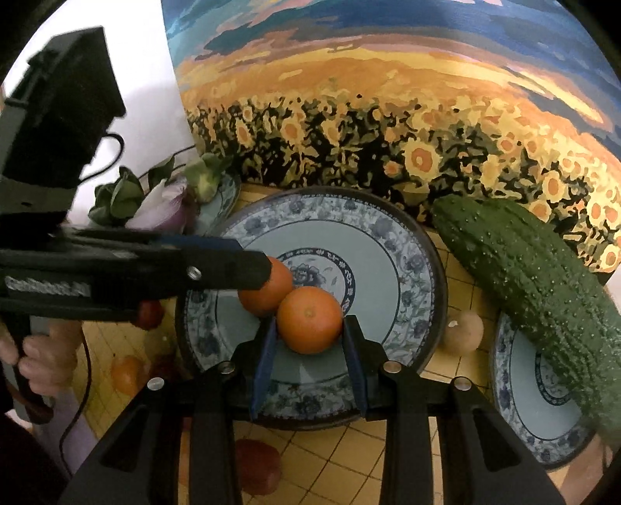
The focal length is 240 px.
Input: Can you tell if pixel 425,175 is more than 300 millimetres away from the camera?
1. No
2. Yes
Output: 1
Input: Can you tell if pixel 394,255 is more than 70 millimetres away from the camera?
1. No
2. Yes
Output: 2
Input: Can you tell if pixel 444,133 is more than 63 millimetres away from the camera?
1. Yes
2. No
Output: 1
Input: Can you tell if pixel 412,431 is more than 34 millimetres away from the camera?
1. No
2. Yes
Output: 2
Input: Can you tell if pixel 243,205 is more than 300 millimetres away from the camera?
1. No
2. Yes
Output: 1
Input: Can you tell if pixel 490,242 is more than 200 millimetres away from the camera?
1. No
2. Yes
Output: 1
